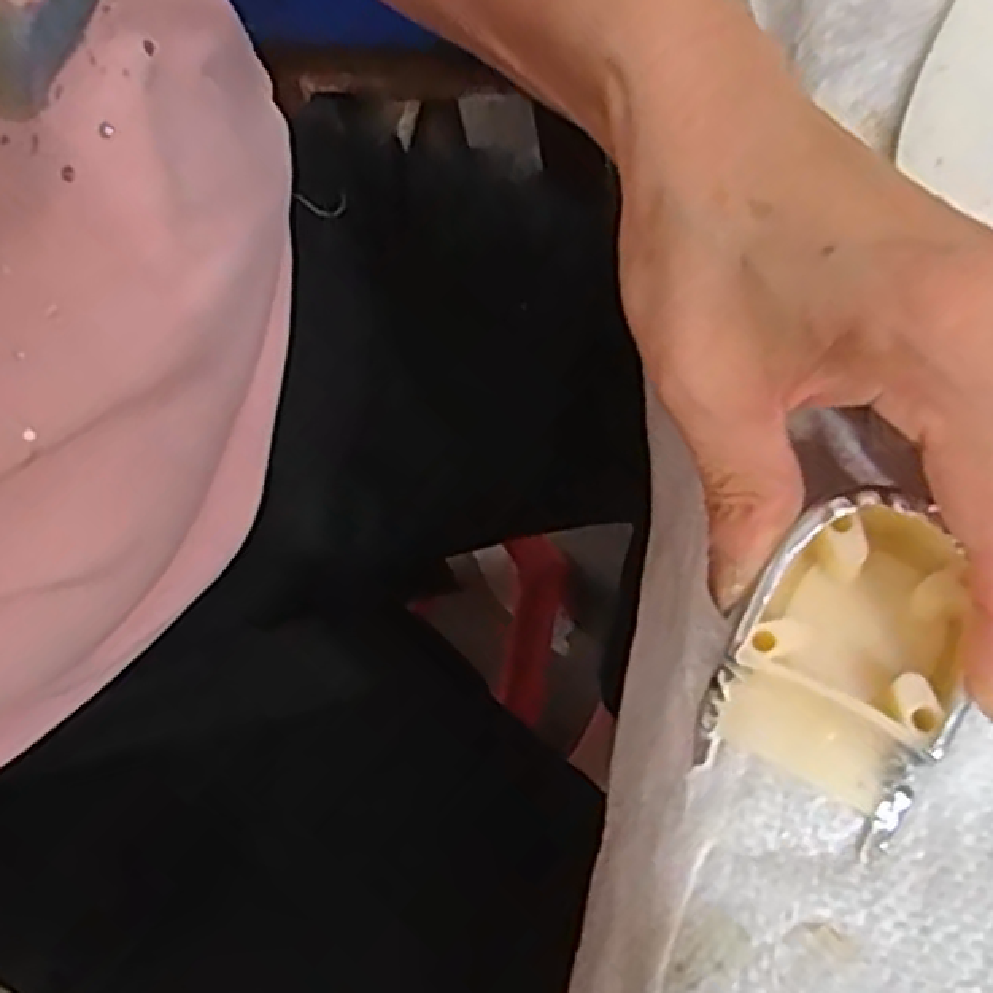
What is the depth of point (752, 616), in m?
0.203
